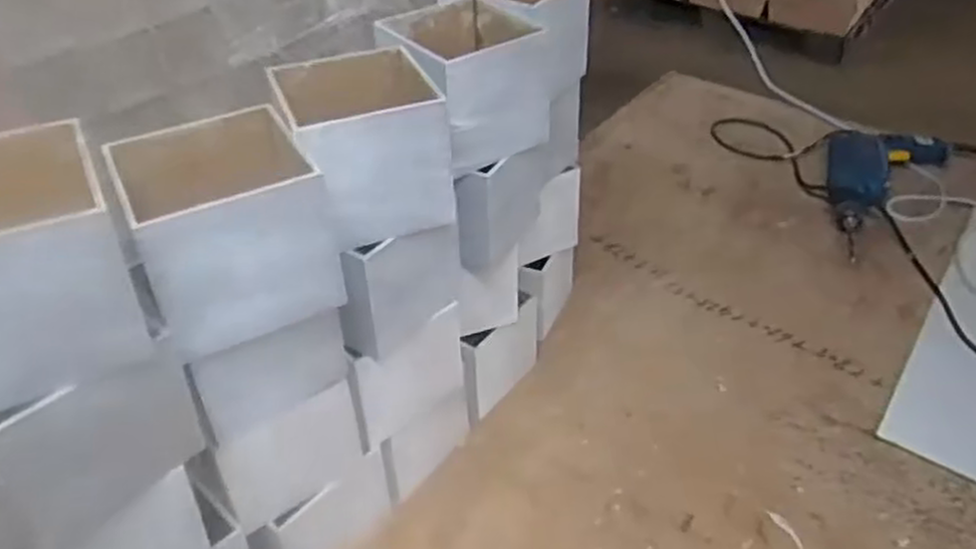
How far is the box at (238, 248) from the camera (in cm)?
53.0
